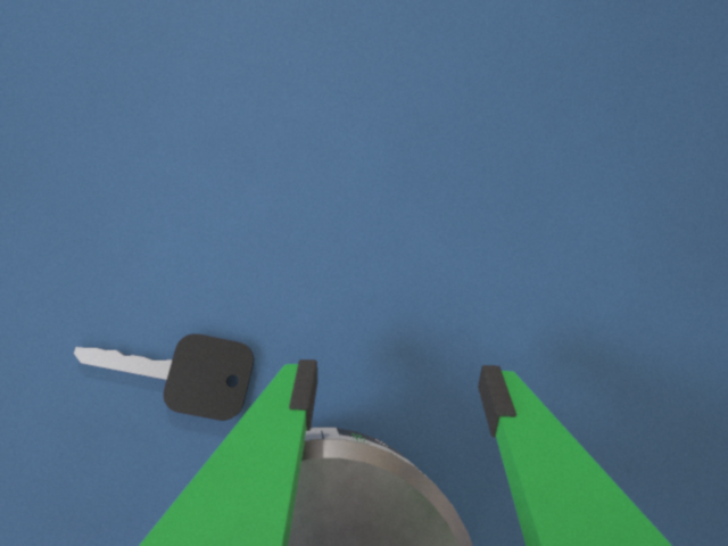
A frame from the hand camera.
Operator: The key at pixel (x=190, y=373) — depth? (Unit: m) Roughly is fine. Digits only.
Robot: 0.15
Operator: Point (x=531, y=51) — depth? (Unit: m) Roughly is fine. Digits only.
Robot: 0.20
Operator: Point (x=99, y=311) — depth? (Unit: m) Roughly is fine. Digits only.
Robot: 0.16
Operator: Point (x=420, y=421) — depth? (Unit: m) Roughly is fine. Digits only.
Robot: 0.16
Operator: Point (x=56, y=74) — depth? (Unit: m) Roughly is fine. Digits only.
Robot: 0.17
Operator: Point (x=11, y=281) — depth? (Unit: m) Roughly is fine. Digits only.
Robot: 0.16
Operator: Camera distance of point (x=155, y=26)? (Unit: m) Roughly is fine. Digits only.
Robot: 0.18
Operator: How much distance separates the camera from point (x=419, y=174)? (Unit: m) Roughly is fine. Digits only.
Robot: 0.18
